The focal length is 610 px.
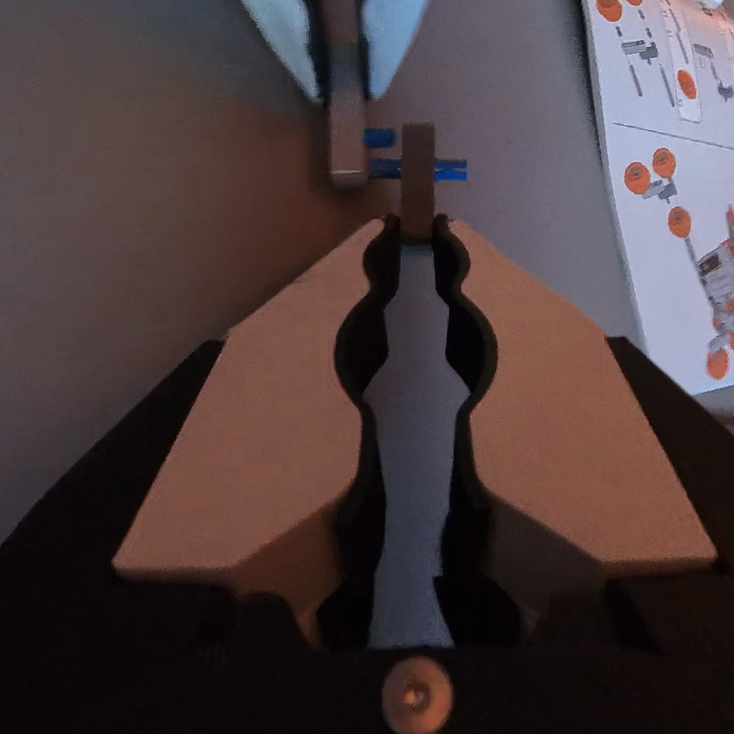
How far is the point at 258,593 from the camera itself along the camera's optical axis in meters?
0.07

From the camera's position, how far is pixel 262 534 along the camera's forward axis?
2.84 inches

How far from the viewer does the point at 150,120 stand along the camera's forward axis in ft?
0.42

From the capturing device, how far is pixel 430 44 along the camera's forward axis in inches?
6.72

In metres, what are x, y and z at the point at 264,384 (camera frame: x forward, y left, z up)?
(0.090, 0.014, -0.001)

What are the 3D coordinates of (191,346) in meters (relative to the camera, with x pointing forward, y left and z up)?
(0.131, 0.035, 0.006)

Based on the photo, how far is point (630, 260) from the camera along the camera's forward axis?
205 millimetres

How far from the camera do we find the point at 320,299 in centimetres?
10.4

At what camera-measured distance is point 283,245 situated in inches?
5.60

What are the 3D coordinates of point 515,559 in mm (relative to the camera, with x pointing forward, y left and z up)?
(73, -17, -21)

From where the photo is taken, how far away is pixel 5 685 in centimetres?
6.3

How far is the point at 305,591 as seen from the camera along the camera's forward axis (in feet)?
0.25
